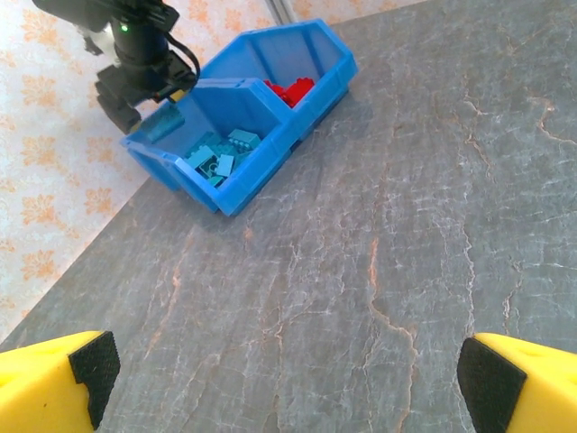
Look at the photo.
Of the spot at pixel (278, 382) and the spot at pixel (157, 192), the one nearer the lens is the spot at pixel (278, 382).
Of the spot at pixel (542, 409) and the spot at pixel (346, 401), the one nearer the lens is the spot at pixel (542, 409).
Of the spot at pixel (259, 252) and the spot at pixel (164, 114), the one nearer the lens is the spot at pixel (259, 252).
